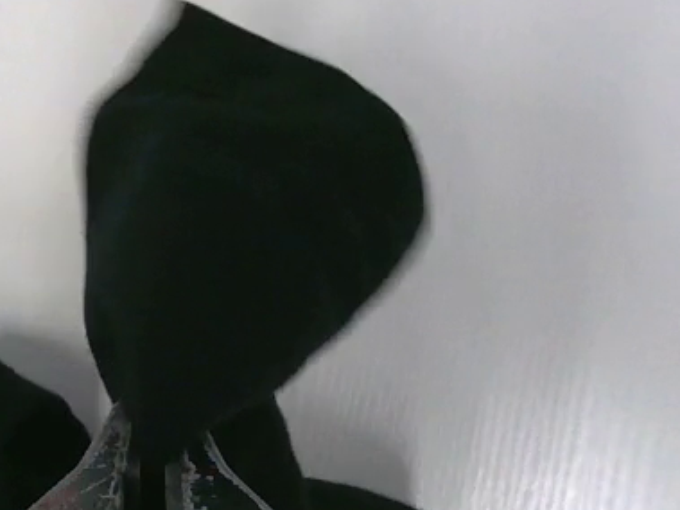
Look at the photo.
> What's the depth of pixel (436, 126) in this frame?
Maybe 271mm.
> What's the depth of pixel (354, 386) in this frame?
Maybe 266mm.
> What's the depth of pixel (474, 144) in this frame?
Maybe 270mm.
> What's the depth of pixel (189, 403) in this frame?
Maybe 139mm.
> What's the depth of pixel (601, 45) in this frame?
Maybe 271mm.
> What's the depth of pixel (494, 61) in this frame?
Maybe 272mm.
